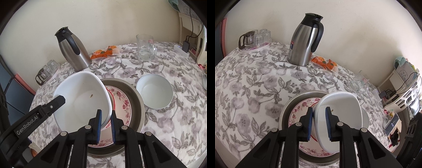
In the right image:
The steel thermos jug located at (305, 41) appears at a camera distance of 30.0 cm.
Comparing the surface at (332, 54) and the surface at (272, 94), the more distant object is the surface at (332, 54).
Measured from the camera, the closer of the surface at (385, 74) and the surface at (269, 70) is the surface at (269, 70).
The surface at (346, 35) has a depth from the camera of 42.5 cm.
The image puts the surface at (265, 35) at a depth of 34.7 cm.
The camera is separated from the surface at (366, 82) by 37.2 cm.
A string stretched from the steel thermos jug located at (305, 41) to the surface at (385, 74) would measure 77.6 cm.
